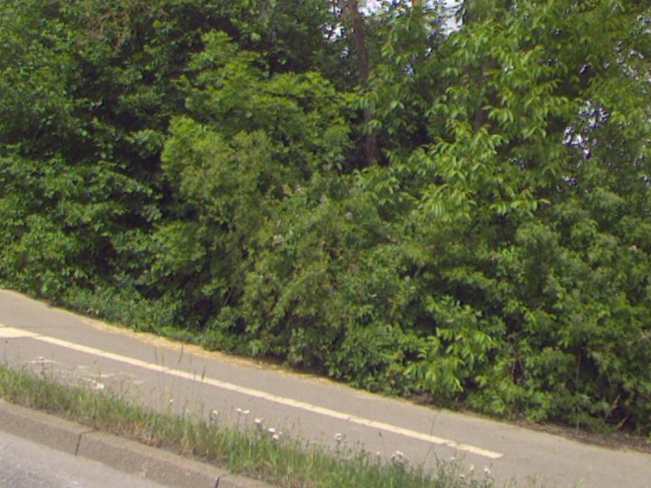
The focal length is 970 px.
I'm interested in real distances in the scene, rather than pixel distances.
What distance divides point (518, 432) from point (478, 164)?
9.17ft

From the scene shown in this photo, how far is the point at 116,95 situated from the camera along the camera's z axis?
1378 centimetres

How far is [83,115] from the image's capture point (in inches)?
549

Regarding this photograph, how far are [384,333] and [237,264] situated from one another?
6.17ft

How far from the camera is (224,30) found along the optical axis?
45.7 feet

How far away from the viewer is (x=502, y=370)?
1021 centimetres

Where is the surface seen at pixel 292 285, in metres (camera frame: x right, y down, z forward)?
(-0.35, 0.42, 10.45)

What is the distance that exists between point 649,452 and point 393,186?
4210 mm

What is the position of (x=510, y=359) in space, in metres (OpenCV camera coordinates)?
(1.97, 1.18, 10.43)

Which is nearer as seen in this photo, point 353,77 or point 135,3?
point 135,3

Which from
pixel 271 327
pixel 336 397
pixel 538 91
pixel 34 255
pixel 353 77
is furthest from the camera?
pixel 353 77

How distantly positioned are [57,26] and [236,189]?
16.6 ft

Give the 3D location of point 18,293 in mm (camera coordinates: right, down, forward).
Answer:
(-4451, 686, 14034)

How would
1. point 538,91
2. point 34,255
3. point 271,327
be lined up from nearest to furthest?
1. point 538,91
2. point 271,327
3. point 34,255

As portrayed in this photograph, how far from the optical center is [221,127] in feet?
41.4

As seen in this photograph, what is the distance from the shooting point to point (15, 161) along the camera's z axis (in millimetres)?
14147

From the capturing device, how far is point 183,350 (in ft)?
37.0

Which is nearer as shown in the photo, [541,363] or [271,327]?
[541,363]

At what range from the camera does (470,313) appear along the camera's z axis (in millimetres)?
10237

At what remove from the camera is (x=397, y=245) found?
447 inches

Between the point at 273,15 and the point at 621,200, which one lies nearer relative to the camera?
the point at 621,200

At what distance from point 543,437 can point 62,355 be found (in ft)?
15.7

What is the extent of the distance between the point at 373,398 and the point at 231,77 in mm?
4101
